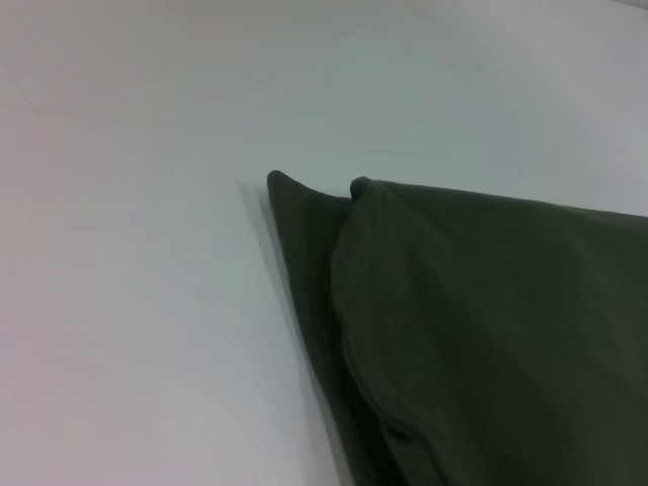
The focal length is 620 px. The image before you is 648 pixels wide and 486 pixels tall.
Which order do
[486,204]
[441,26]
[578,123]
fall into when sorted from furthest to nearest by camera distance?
[441,26]
[578,123]
[486,204]

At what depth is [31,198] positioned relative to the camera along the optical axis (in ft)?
0.909

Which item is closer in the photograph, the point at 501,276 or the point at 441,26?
the point at 501,276

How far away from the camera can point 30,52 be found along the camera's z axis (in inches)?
14.61

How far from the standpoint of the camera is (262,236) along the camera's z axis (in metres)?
0.305

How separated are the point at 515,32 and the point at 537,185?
358 millimetres

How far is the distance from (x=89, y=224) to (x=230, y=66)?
202 mm

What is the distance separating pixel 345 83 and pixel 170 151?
184 millimetres

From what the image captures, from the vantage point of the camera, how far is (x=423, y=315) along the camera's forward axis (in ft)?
0.956

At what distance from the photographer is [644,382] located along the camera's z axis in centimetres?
30.5

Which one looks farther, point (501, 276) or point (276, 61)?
point (276, 61)

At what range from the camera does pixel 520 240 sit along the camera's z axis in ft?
1.219

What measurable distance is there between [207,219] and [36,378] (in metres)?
0.115

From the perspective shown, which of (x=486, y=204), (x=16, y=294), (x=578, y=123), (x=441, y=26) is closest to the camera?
(x=16, y=294)

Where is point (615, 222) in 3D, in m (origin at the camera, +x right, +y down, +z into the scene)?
(0.203, -0.017, 0.426)

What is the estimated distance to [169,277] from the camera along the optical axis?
0.266 metres

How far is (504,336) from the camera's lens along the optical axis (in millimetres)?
296

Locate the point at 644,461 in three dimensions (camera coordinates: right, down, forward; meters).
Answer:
(0.138, 0.091, 0.263)

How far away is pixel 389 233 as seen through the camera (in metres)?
0.334

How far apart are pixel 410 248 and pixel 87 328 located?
0.169 meters

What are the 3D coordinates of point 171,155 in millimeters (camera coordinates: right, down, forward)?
(-79, -50, 334)

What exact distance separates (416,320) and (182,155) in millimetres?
154

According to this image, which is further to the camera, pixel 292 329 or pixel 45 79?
pixel 45 79
